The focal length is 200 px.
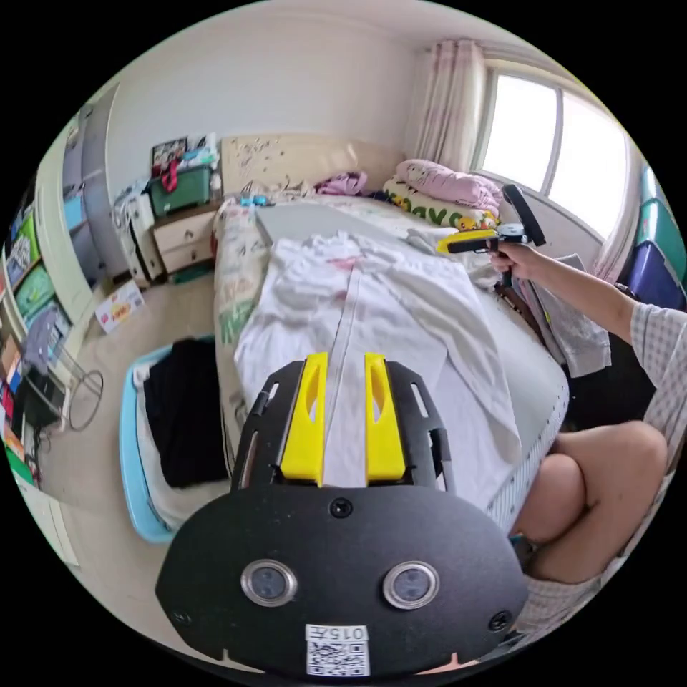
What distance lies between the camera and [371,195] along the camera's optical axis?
1821 millimetres

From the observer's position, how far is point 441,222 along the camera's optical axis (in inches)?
50.23

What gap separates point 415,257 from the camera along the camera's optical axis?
640mm

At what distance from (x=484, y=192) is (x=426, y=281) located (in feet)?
4.51

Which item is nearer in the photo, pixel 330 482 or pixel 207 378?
pixel 330 482

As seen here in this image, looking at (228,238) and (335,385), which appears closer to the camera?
(335,385)

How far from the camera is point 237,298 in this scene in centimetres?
42.5

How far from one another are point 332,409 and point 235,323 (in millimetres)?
275

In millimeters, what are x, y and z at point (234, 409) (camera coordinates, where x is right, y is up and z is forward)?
(-161, -88, 257)

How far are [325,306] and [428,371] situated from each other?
0.728ft

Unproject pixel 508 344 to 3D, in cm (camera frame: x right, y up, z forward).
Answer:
(37.1, 1.0, 36.6)

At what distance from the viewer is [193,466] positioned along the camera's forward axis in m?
0.36

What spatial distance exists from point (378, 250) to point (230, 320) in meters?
0.52

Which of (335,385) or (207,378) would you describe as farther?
(207,378)

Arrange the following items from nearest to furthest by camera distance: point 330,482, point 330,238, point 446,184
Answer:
1. point 330,482
2. point 330,238
3. point 446,184

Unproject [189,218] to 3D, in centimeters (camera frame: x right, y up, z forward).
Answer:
(-120.0, 100.3, 106.5)

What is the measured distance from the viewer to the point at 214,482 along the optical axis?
14.57 inches

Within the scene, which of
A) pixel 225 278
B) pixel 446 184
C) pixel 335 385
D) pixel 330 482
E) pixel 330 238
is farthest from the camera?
pixel 446 184

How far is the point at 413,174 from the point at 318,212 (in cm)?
113.4

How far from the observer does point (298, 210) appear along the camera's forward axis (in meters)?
1.06

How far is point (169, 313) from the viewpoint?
3.654 feet

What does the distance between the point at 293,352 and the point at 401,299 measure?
0.858 feet

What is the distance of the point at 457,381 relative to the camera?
0.921 ft
